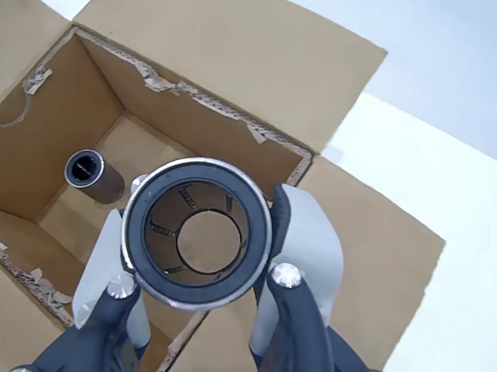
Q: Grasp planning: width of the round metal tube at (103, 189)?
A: 5 centimeters or so.
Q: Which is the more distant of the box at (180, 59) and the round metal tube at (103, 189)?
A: The round metal tube lies farther out.
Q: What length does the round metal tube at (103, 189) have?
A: About 8 centimeters, I think.
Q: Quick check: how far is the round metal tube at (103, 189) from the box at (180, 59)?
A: 19 centimeters
